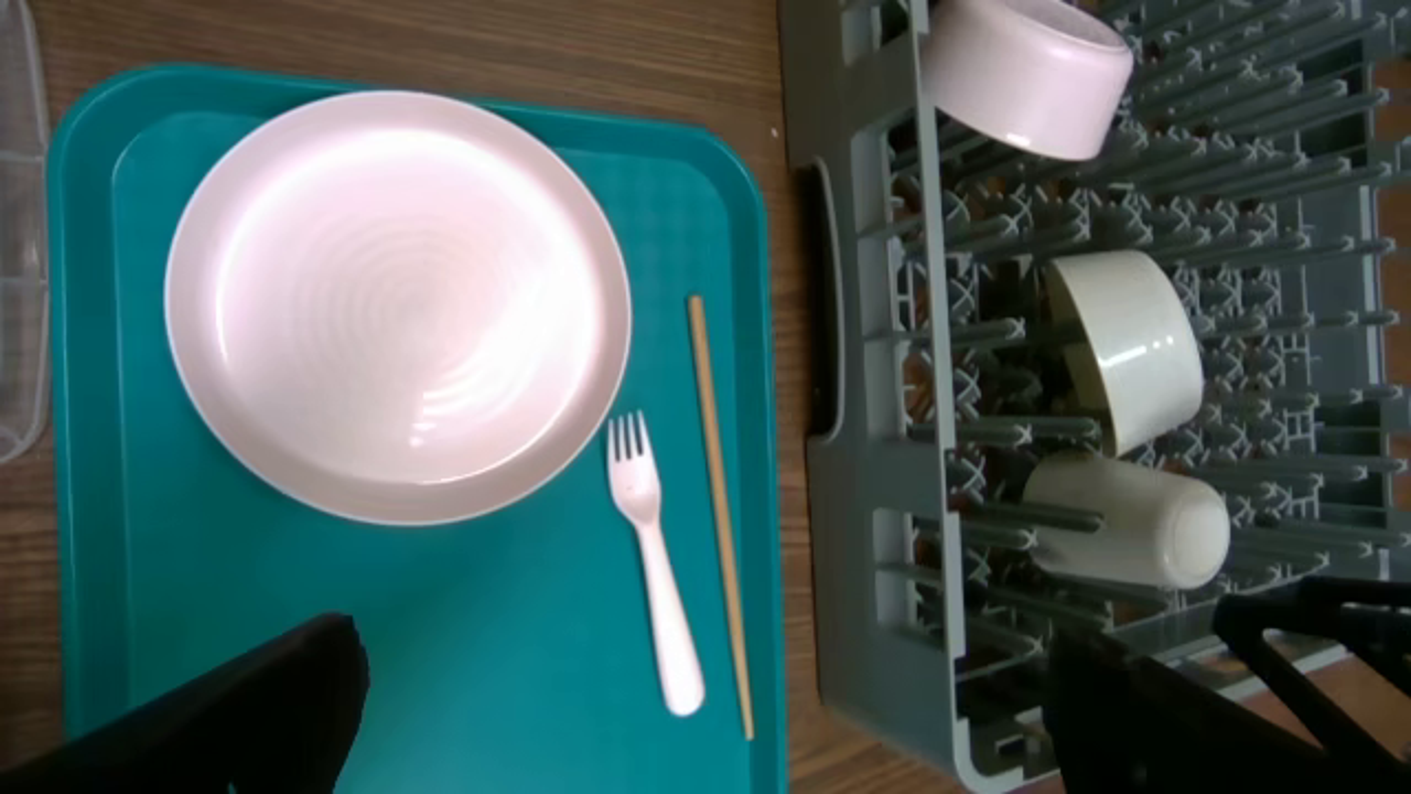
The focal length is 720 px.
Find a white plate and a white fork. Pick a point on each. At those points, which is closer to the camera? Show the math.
White plate: at (400, 307), depth ≈ 31.9 cm
White fork: at (633, 477), depth ≈ 35.8 cm
Depths: 31.9 < 35.8
Answer: white plate
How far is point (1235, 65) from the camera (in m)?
0.483
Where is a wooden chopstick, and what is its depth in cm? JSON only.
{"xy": [693, 305], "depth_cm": 37.5}
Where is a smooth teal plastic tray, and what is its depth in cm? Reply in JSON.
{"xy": [492, 603], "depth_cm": 33.6}
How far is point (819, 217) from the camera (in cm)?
39.7
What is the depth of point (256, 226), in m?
0.294
